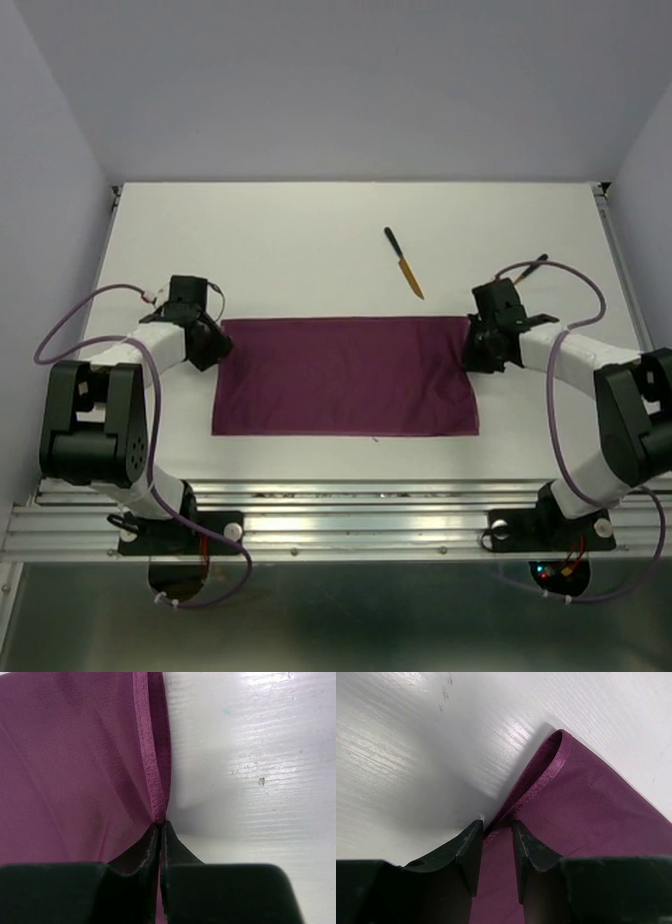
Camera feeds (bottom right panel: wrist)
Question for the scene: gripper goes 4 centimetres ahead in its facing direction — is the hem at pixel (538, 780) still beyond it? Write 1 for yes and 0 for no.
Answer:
0
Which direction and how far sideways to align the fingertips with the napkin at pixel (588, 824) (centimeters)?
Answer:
The side-to-side move that centers the gripper on the napkin at pixel (588, 824) is 8.0 centimetres to the right.
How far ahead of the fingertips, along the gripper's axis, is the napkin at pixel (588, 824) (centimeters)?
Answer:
The napkin at pixel (588, 824) lies ahead of the gripper tips, along the gripper axis, by 1.7 centimetres.
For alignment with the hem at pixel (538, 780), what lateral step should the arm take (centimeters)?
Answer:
Taken left-right from the claw, the hem at pixel (538, 780) is located 2.9 centimetres to the right.
